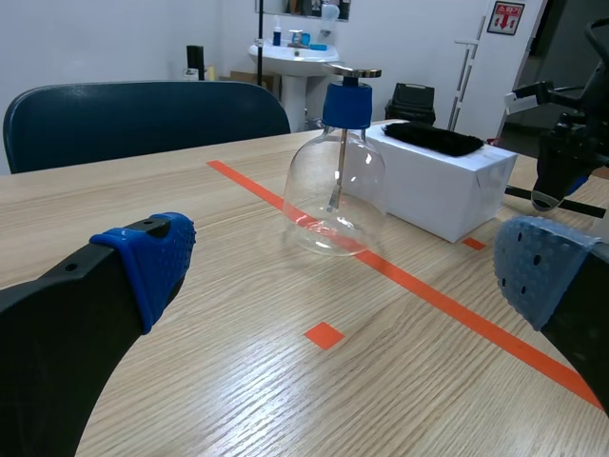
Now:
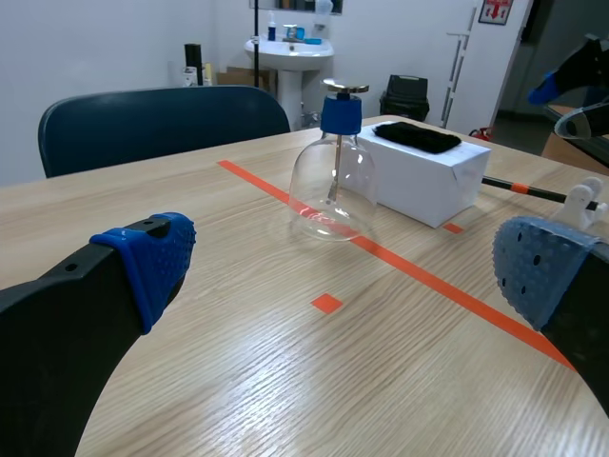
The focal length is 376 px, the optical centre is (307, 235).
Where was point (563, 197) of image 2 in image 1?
[602, 211]
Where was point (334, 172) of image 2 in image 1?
[337, 174]
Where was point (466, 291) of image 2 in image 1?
[496, 323]
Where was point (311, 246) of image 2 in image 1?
[308, 261]
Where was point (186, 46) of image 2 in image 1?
[189, 47]
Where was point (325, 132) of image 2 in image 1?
[328, 126]
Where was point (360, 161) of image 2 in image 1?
[368, 161]
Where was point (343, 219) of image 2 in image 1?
[347, 230]
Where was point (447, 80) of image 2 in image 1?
[455, 89]
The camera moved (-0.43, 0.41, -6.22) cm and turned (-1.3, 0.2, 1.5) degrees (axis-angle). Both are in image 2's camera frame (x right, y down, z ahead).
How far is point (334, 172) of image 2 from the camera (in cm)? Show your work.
In image 1: (337, 174)
Lens distortion: small
Corrected for the turn = (337, 174) rotated by (1.3, -0.2, -1.5) degrees = (334, 164)
Parallax in y = 164 - 172 = -8 px, too small to triangulate
Depth by eye ≈ 36.3 cm
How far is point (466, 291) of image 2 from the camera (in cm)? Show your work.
In image 1: (496, 323)
Lens distortion: small
Corrected for the turn = (496, 323) rotated by (1.3, -0.2, -1.5) degrees = (496, 309)
Parallax in x = 496 - 466 = 30 px
Pixels from centre = 496 - 307 = 189 px
Depth = (focal length * move right - pixels from centre * move ahead) / parallax = (376 * (-0.43) - 189 * (-6.22)) / 30 = (-161.68 - (-1175.58)) / 30 = 1013.9 / 30 = 33.8 cm
